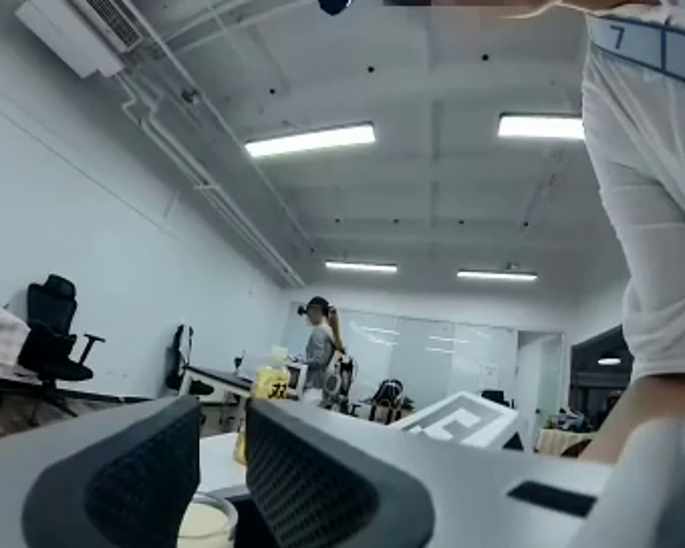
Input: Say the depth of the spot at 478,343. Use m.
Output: 5.9 metres
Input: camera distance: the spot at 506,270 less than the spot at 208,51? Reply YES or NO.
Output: NO
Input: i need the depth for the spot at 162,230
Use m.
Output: 3.2 metres
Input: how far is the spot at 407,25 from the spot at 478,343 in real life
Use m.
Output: 5.3 metres
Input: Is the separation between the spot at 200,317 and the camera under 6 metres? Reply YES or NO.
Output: YES
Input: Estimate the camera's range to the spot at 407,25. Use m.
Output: 2.3 metres
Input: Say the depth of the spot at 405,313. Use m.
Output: 6.3 metres
